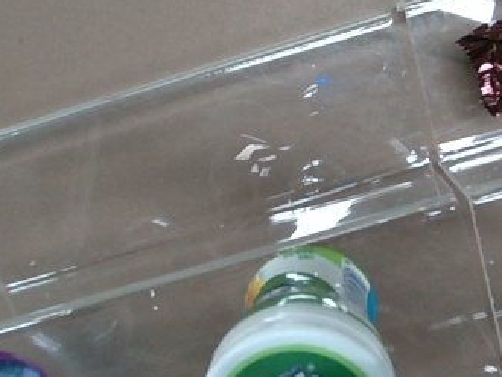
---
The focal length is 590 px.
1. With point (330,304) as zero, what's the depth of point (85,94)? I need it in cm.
About 15.8 centimeters.
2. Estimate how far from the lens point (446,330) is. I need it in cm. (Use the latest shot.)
About 31.7 centimeters.
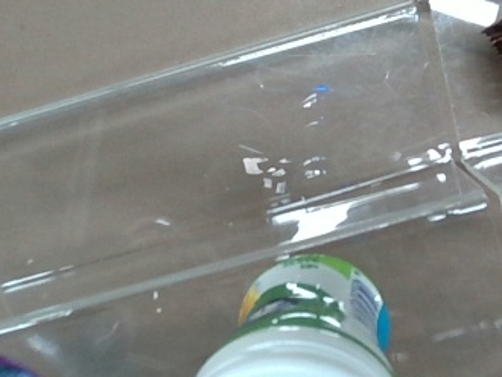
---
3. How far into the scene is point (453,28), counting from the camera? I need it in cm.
About 27.9 centimeters.
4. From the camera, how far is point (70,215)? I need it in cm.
About 32.4 centimeters.
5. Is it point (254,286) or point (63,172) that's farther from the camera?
Point (63,172).
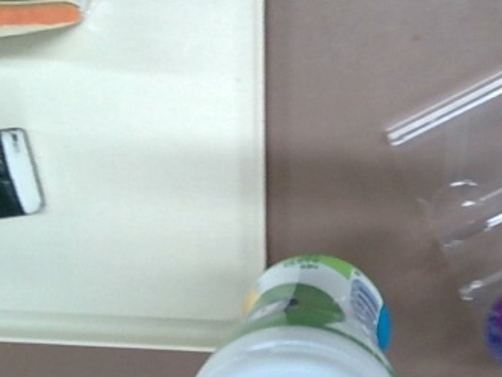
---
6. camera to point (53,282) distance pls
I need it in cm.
About 43.0 centimeters.
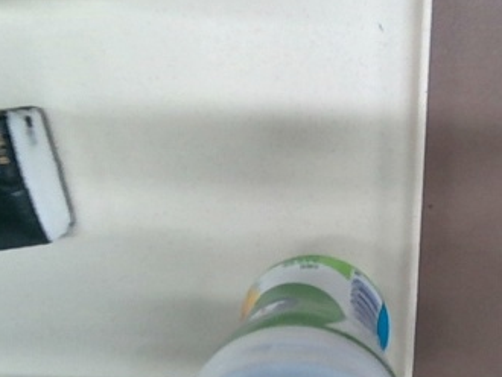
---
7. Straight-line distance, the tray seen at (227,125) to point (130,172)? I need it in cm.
About 4.8 centimeters.
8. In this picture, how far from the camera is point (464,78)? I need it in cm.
About 23.0 centimeters.
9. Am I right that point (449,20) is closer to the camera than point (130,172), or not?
Yep.
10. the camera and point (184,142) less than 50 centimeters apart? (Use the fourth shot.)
Yep.
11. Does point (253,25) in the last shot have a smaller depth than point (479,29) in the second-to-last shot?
Yep.
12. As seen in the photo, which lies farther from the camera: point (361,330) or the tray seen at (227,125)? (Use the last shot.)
The tray seen at (227,125).
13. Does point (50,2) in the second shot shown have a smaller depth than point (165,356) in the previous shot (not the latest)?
Yep.
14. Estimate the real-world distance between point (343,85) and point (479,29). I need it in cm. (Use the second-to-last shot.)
About 9.0 centimeters.
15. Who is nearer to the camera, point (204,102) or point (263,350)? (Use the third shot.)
Point (263,350).
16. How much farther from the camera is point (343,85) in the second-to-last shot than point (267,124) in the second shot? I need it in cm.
6.4 centimeters.
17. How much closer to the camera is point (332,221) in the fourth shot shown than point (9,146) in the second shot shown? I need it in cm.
7.0 centimeters.
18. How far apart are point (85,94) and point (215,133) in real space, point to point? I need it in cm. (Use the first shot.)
About 7.1 centimeters.
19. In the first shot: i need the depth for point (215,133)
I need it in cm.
About 32.0 centimeters.
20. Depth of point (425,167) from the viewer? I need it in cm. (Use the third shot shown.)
About 36.4 centimeters.
